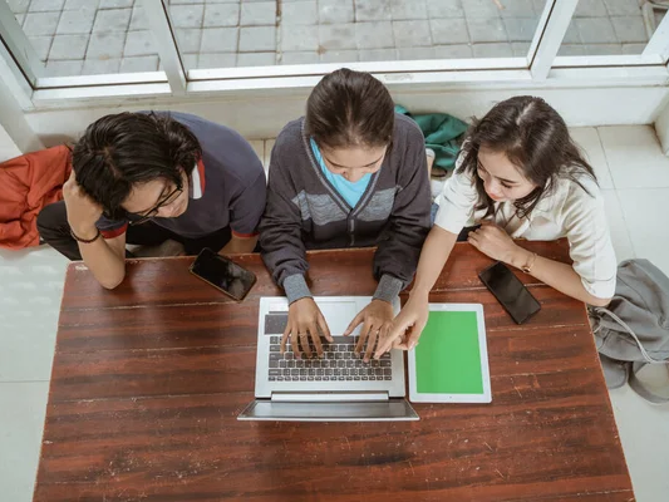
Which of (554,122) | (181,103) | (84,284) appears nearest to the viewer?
(554,122)

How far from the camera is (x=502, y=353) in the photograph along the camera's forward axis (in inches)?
49.7

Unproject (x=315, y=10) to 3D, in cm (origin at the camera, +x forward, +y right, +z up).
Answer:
(247, -9, 110)

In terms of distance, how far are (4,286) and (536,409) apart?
1974 millimetres

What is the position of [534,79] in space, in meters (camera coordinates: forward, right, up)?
(2.12, 0.78, 0.67)

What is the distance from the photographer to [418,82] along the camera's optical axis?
2.11 metres

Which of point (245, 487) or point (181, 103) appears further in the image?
point (181, 103)

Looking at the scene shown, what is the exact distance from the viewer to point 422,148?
4.36ft

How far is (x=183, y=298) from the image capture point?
1.34m

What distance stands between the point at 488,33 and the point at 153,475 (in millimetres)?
2193

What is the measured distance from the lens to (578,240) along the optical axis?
1289 mm

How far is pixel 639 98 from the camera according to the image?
2245 millimetres

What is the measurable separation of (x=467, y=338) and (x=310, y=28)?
173cm

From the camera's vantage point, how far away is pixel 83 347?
1298 mm

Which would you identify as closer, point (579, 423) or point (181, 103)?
point (579, 423)

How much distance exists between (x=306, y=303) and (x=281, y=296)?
9cm

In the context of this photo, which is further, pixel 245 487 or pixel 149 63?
pixel 149 63

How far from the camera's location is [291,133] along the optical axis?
1282 mm

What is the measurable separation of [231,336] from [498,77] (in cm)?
150

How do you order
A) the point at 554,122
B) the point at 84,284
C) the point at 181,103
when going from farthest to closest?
1. the point at 181,103
2. the point at 84,284
3. the point at 554,122

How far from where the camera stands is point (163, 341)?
1298mm

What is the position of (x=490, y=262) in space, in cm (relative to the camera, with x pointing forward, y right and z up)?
(137, 39, -3)

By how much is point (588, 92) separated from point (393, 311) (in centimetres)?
149
